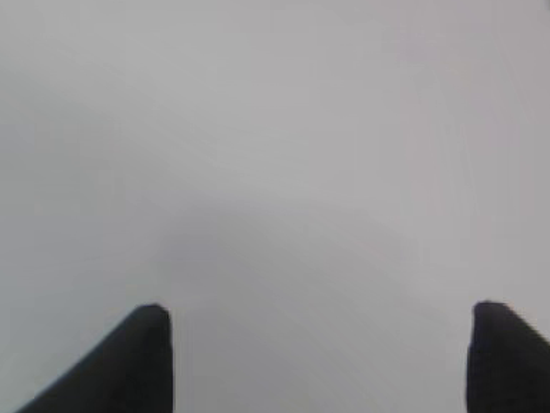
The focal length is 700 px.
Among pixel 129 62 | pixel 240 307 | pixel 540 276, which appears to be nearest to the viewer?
pixel 129 62

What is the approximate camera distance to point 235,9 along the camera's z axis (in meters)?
0.245

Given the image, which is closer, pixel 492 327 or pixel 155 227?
pixel 492 327

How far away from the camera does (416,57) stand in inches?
10.34

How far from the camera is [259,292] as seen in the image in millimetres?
262

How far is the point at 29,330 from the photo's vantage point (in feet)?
0.808

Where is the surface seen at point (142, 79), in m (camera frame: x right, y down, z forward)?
(-0.045, -0.044, 0.242)

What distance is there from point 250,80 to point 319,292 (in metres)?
0.083

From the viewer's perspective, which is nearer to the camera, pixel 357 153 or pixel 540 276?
pixel 357 153

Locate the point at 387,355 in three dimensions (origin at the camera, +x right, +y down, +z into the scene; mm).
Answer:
(44, 58, 278)

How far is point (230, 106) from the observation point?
9.82 inches

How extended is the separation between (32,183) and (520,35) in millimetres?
190

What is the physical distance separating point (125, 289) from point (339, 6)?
0.417 ft

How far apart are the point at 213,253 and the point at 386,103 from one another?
8.5 cm

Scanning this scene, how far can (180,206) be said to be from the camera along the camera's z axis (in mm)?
251

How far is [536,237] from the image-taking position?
11.25 inches

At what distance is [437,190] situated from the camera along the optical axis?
27.3cm

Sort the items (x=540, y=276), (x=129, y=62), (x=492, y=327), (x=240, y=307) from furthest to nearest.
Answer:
(x=540, y=276)
(x=240, y=307)
(x=129, y=62)
(x=492, y=327)

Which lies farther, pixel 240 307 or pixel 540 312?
pixel 540 312

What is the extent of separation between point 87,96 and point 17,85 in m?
0.022

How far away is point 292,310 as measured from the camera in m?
0.266

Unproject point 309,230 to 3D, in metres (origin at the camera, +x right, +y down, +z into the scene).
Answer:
(0.013, 0.009, 0.263)

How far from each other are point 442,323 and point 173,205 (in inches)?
4.63
